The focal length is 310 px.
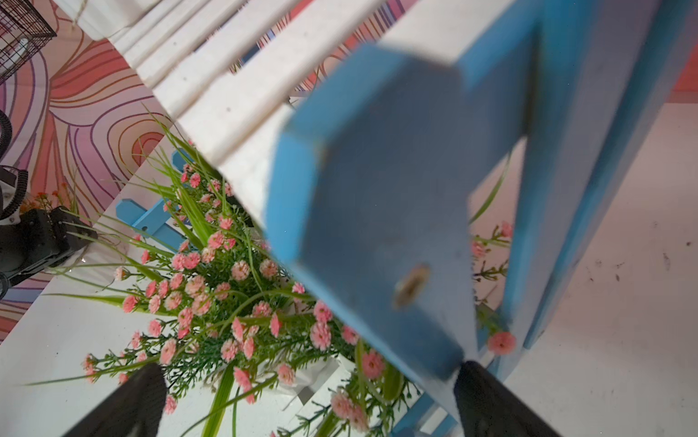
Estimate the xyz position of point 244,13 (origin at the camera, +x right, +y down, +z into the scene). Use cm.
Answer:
(-3.7, -6.7, 10.1)

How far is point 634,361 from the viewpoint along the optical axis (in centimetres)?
24.9

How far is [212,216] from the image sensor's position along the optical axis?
22.7 centimetres

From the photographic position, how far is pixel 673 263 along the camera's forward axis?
0.271 m

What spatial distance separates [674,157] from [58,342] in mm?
817

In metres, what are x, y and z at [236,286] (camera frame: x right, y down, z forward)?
(-0.075, 0.042, 0.196)

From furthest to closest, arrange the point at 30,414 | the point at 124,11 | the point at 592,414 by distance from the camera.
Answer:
the point at 30,414, the point at 592,414, the point at 124,11

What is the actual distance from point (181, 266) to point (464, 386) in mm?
176

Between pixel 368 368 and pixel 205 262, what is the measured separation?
4.93 inches

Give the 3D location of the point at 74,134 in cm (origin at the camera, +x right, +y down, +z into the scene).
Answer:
(-57.6, -16.3, 57.0)

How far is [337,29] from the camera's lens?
0.076 metres

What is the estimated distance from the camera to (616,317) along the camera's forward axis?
0.866 feet

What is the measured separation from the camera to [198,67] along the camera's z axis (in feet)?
0.306

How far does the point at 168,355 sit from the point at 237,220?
0.264 ft

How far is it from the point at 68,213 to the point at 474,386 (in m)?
0.574

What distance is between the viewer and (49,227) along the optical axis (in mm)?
379

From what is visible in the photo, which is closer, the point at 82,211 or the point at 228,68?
the point at 228,68

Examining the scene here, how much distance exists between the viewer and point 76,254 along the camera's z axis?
1.437 feet

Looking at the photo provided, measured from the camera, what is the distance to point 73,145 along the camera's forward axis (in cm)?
57.2

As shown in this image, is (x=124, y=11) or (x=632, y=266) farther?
(x=632, y=266)

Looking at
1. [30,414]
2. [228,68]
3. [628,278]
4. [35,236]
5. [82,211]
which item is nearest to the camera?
[228,68]

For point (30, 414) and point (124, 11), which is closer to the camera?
point (124, 11)

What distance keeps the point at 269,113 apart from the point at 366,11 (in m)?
0.036
